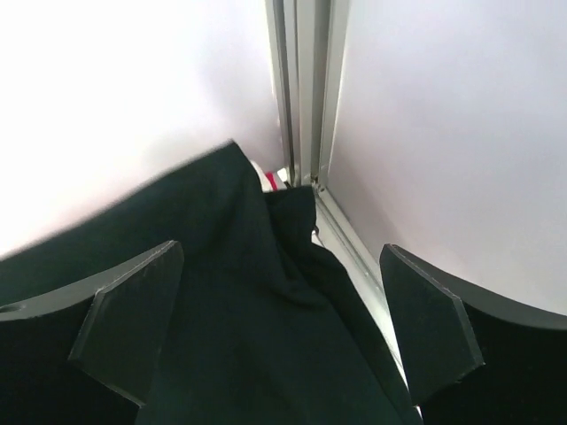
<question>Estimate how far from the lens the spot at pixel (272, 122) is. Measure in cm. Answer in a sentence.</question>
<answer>In this image, the depth of the spot at pixel (272, 122) is roughly 24.4 cm.</answer>
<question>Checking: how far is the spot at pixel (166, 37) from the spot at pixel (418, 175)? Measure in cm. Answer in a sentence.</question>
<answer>The straight-line distance between the spot at pixel (166, 37) and the spot at pixel (418, 175) is 13.7 cm.</answer>
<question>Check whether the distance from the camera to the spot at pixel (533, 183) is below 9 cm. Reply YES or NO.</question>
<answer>NO</answer>
